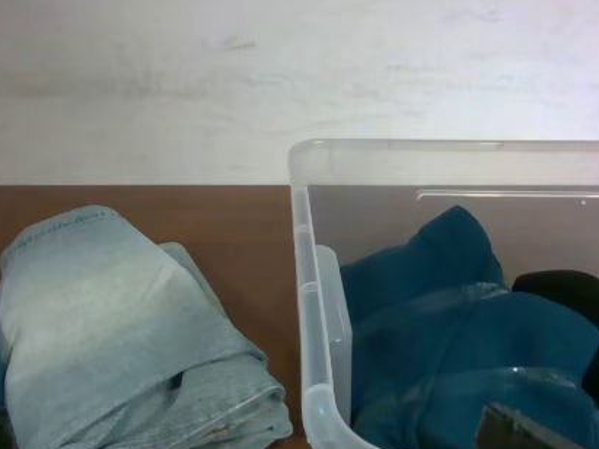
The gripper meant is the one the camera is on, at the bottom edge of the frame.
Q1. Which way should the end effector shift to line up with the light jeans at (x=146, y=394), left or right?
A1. Left!

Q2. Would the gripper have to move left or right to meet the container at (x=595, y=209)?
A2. The answer is right.

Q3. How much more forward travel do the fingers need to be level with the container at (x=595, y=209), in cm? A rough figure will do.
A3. It's 27 centimetres.

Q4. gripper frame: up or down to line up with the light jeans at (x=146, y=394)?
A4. Shift down.

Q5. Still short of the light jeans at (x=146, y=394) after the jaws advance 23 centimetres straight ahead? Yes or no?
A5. no

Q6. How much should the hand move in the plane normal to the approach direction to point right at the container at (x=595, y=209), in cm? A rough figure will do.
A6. The gripper should go 26 centimetres right and 5 centimetres down.

